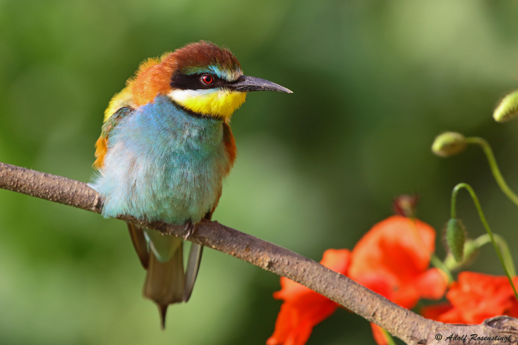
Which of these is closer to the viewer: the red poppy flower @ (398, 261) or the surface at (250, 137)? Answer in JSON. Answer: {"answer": "red poppy flower @ (398, 261)"}
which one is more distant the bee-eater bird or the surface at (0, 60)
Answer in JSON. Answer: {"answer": "surface at (0, 60)"}
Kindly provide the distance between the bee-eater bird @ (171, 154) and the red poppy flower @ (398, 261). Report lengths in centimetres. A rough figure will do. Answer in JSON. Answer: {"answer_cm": 16}
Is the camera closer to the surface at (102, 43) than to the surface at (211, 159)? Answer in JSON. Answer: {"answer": false}
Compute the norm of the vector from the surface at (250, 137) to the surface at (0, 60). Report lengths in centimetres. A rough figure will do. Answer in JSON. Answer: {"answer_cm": 20}
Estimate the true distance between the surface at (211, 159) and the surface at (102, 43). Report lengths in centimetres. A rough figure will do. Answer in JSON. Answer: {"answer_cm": 16}
